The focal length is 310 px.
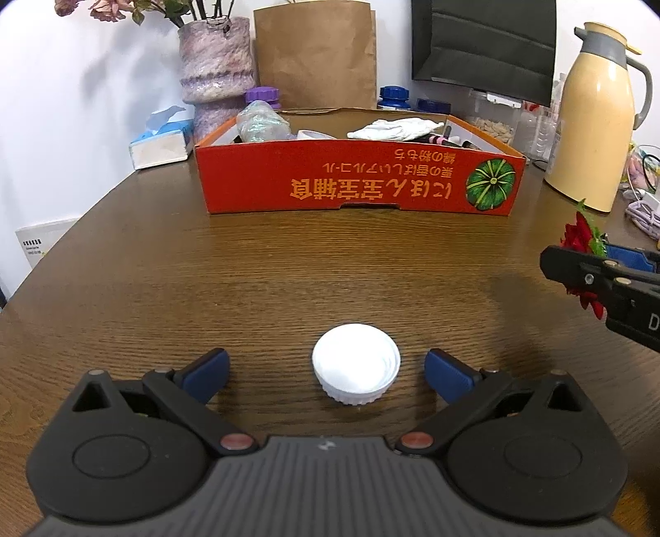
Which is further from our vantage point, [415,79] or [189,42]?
[415,79]

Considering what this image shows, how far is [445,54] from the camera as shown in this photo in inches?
14.73

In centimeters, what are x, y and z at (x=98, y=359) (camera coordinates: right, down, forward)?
(-14.5, 5.3, 14.9)

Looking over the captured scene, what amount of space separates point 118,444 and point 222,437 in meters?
0.025

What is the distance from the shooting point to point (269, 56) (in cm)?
43.0

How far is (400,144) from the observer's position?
0.805ft

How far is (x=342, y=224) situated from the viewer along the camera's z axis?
271mm

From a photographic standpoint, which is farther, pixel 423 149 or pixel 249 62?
pixel 249 62

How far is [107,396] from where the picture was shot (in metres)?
0.066

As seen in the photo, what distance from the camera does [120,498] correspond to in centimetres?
3.4

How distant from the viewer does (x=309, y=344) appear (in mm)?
168

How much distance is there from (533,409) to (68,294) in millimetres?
310

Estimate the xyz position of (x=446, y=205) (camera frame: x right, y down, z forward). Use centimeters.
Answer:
(11.9, -7.0, 28.7)

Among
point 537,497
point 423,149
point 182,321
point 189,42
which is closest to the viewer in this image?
point 537,497

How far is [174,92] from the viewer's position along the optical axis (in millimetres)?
497

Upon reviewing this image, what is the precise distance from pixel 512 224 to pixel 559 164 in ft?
0.748

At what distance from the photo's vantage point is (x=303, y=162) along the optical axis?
25.6 cm

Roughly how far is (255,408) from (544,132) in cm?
78.2

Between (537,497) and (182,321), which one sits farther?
(182,321)

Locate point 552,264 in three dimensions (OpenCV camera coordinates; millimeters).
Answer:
(121, -6, 134)

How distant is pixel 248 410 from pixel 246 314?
6.6 centimetres

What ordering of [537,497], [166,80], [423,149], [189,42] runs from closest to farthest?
[537,497] → [423,149] → [189,42] → [166,80]

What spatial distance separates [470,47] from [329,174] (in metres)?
0.380
